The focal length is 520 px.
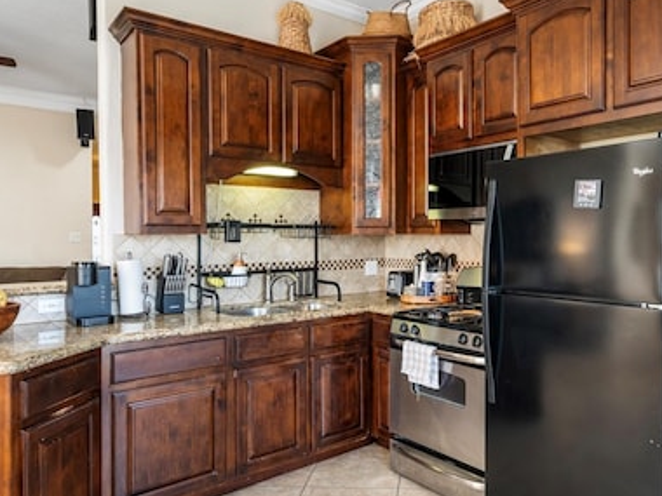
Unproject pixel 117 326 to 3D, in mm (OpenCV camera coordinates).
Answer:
(-1013, 381, 2756)

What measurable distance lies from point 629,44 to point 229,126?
7.02 ft

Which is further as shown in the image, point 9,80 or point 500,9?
point 9,80

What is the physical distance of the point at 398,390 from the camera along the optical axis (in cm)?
293

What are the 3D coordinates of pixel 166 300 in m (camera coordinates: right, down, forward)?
(-0.88, 0.29, 3.08)

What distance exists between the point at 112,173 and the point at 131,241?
0.39 m

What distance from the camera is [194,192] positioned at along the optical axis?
9.94 ft

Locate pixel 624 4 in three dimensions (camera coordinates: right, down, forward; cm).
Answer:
(120, -100, 196)

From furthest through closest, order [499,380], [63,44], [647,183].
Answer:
[63,44], [499,380], [647,183]

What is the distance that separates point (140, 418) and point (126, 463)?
203mm

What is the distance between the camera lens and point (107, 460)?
2539 millimetres

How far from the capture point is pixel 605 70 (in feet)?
6.73

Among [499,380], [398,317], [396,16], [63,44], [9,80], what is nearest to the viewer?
[499,380]

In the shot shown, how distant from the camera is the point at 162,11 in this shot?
324cm

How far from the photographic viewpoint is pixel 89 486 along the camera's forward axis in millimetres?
2496

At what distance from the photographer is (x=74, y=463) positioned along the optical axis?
2.38 metres

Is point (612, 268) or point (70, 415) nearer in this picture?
point (612, 268)

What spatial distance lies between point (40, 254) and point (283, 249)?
4.15m

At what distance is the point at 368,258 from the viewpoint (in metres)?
4.08

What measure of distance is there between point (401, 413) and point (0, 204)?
546cm

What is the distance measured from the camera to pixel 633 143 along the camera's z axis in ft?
5.25

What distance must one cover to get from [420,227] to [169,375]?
1711 mm

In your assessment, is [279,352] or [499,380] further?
[279,352]
